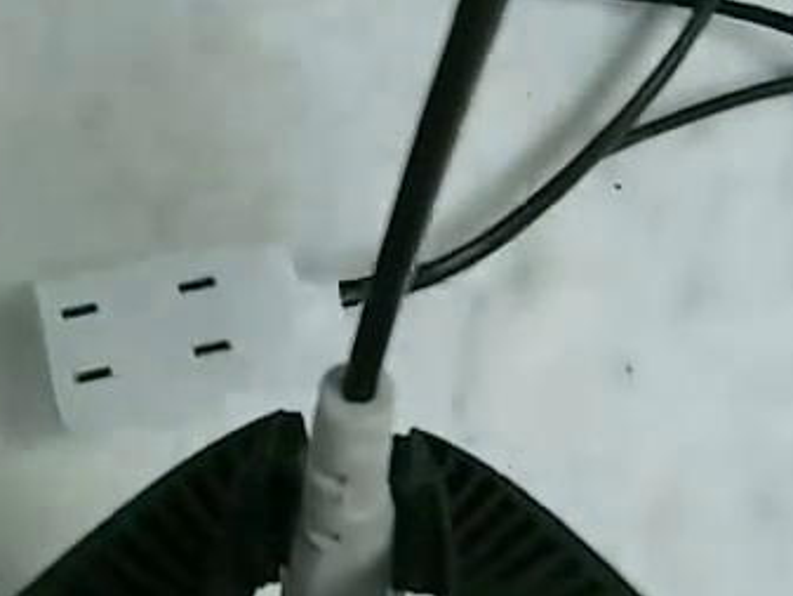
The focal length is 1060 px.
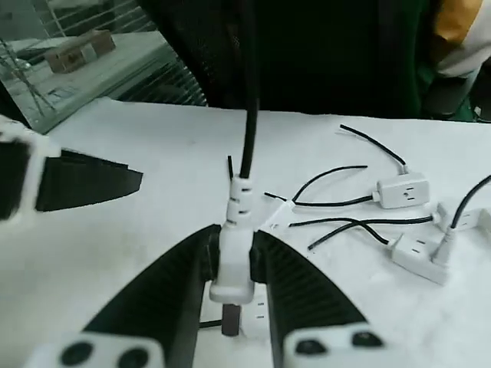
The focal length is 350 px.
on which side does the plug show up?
right
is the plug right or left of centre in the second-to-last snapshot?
left
